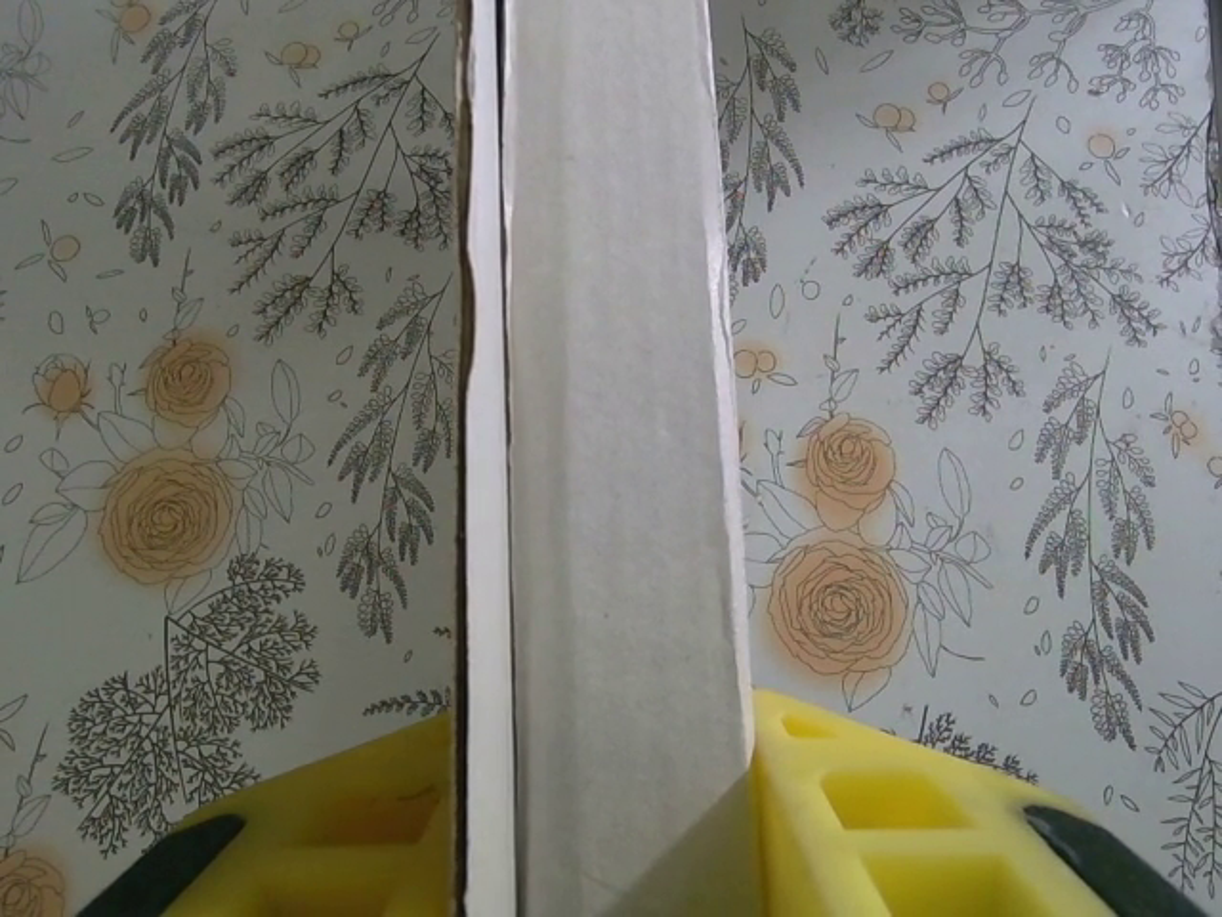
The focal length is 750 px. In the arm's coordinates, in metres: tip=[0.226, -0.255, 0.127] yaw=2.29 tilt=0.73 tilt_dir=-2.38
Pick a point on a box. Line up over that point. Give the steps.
Box: at (611, 383)
Where the gripper would land: (631, 732)
Error right in the image ≈ 0.000 m
Error up in the image ≈ 0.036 m
Image right, in the arm's axes = (cos(yaw), sin(yaw)) = (cos(2.29), sin(2.29)) = (-0.659, 0.752)
Image up, in the arm's axes = (-sin(yaw), cos(yaw)) = (-0.752, -0.659)
Move = error right · image right + error up · image up = 0.000 · (-0.659, 0.752) + 0.036 · (-0.752, -0.659) = (-0.027, -0.024) m
Target = tip + move = (0.226, -0.255) + (-0.027, -0.024) = (0.199, -0.279) m
Length of the move = √((-0.027)² + (-0.024)²) = 0.036 m
Lined up already (within 0.02 m)? 0.036 ≥ 0.02, so no
